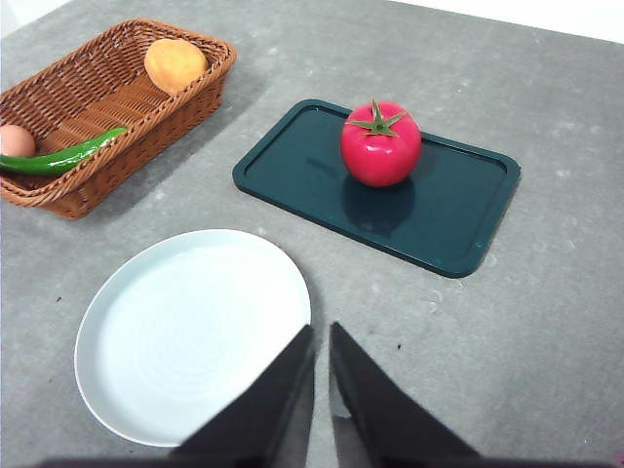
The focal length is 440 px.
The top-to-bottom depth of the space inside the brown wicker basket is 57 millimetres.
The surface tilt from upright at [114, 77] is 19 deg.
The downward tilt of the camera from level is 52 deg.
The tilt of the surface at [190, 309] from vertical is 89 deg.
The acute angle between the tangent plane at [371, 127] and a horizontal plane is 14 deg.
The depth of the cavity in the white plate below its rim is 15 millimetres.
